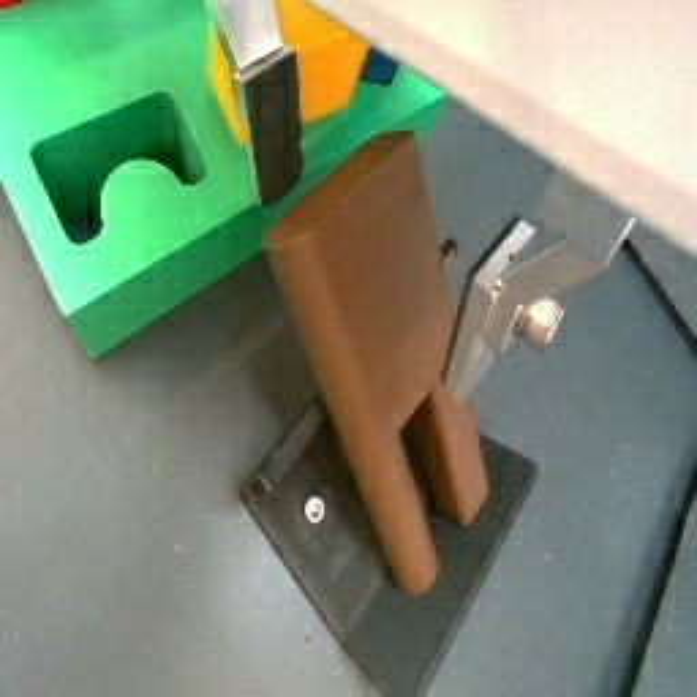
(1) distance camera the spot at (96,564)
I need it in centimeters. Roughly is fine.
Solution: about 19 centimeters
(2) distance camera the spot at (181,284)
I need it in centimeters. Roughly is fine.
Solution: about 21 centimeters
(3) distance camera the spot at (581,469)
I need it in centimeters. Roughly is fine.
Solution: about 29 centimeters
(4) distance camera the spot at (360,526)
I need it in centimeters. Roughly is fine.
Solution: about 22 centimeters
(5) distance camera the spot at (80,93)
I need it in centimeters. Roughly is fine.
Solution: about 18 centimeters
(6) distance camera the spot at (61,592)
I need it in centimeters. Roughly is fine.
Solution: about 18 centimeters
